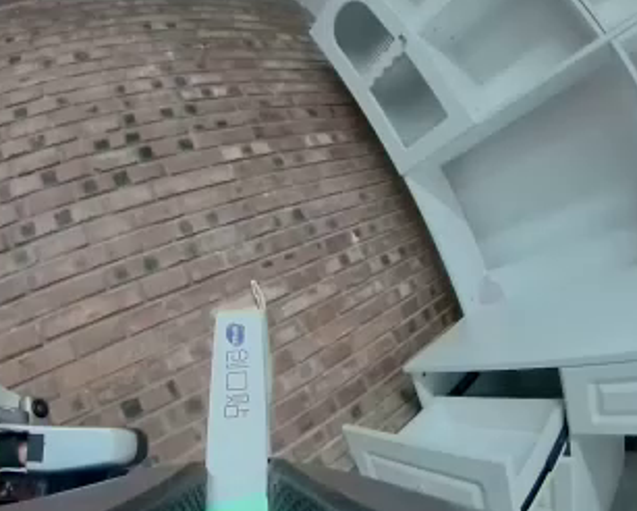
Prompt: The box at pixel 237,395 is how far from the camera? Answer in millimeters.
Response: 107 mm

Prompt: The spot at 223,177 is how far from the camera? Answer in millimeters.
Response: 850 mm

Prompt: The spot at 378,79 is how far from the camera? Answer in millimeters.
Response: 1026 mm

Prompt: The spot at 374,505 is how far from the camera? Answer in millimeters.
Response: 68 mm

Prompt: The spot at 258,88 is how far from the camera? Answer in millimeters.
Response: 1053 mm

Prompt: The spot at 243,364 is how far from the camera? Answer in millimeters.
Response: 116 mm

